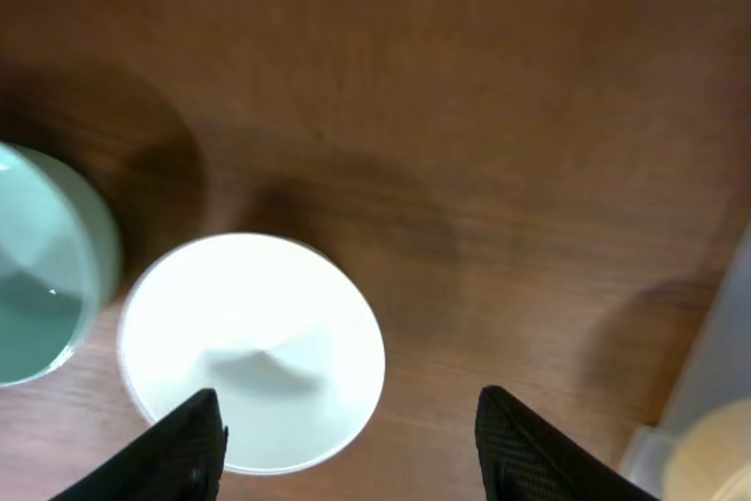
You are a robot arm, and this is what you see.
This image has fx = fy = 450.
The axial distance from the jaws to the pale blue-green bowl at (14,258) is 150 millimetres.
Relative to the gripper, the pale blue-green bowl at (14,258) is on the left.
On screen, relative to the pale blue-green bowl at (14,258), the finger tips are lower.
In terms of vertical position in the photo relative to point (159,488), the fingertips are further up.
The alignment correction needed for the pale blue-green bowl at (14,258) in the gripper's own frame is 189 millimetres to the left and 40 millimetres down.
